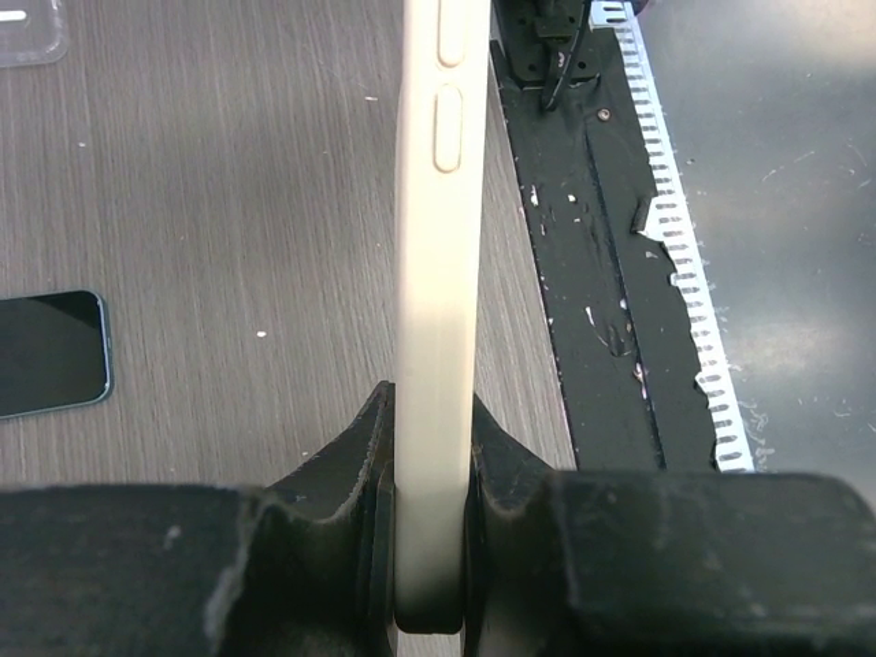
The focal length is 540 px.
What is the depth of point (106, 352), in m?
0.32
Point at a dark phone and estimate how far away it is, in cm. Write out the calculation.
Location: (52, 334)
Endpoints: (44, 296), (58, 408)
Size in pixels = sqrt((58 - 44)**2 + (408 - 296)**2) = 113 px
Real size ~ 6.9 cm
Distance from the camera = focal length * real size / size in pixels = 540 * 6.9 / 113 = 33.0 cm
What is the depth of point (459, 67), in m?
0.07
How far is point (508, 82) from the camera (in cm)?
40.3
